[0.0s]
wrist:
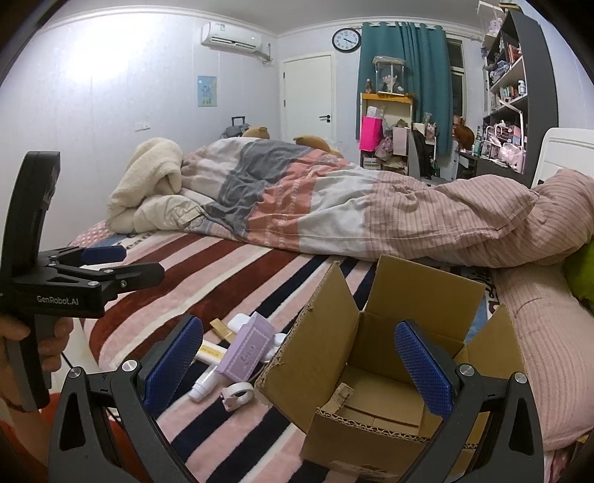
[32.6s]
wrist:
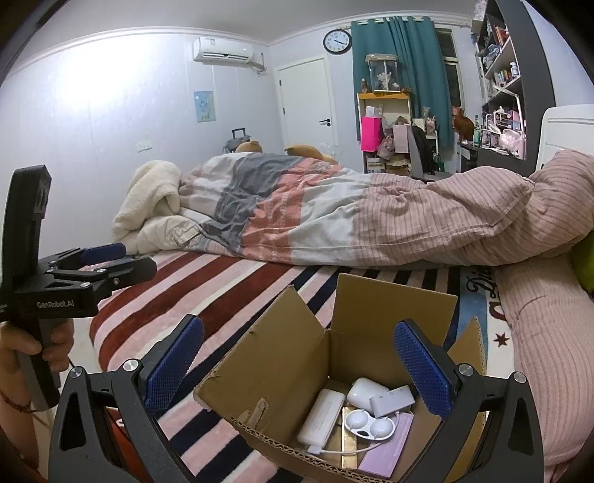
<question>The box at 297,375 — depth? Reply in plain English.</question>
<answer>From the lens, the box at 297,375 is about 215 mm away.</answer>
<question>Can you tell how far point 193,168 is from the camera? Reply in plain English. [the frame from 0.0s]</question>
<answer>Point 193,168 lies at roughly 740 mm from the camera.</answer>
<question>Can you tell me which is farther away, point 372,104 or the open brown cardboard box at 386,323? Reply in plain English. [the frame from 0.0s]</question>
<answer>For point 372,104 versus the open brown cardboard box at 386,323, the deeper object is point 372,104.</answer>
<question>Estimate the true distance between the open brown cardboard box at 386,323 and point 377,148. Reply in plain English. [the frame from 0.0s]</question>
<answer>The open brown cardboard box at 386,323 and point 377,148 are 2562 mm apart.</answer>
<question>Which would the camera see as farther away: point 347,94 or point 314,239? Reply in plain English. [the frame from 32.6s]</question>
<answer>Ranking point 347,94 and point 314,239 by depth, the farther comes out as point 347,94.</answer>
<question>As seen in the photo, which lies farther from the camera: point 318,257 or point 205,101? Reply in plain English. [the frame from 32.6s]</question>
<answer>Of point 318,257 and point 205,101, the one with the larger depth is point 205,101.</answer>
